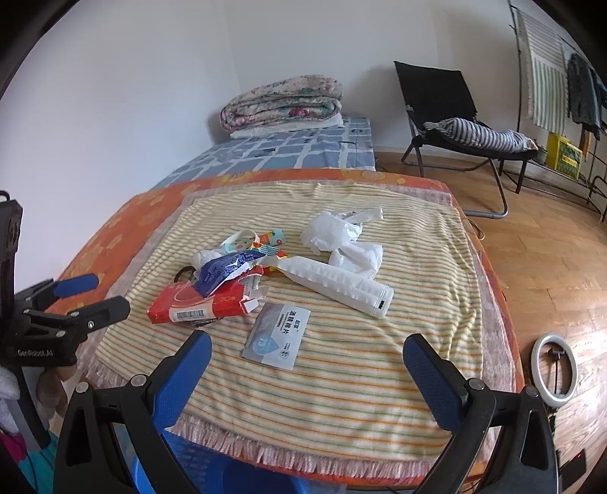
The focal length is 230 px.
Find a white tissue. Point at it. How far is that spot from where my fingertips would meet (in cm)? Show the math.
Where the fingertips would meet: pixel (306, 329), depth ≈ 12.9 cm
White tissue: pixel (357, 292), depth ≈ 26.7 cm
Forward = object depth − fingertip depth = 26.7 − 12.9 = 13.8 cm
Right of the fingertips ≈ 6.0 cm
Down from the fingertips ≈ -0.4 cm
Straight-line distance = √(forward² + right² + down²) = √(13.8² + 6.0² + (-0.4)²) = 15.1 cm
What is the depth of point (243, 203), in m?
0.48
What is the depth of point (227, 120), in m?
1.18
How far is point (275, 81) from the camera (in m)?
1.40
